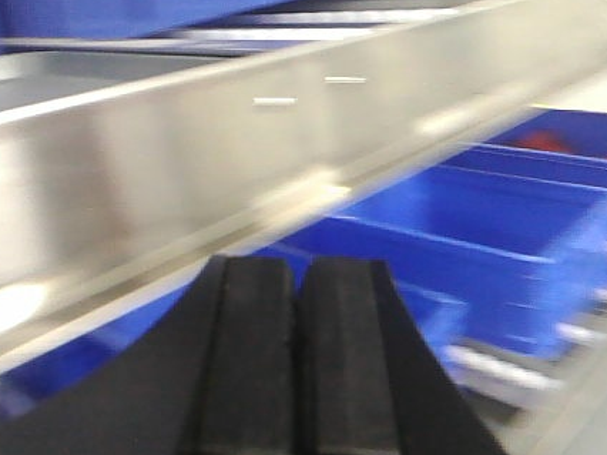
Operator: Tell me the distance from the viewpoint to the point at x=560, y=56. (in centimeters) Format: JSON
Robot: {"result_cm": 62.1}
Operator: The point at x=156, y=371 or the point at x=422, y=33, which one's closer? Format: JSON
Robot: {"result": "point at x=156, y=371"}
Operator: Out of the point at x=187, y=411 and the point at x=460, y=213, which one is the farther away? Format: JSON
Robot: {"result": "point at x=460, y=213"}
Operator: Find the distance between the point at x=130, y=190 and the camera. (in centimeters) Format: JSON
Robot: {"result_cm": 30.5}
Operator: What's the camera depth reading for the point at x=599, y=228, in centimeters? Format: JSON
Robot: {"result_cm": 112.6}
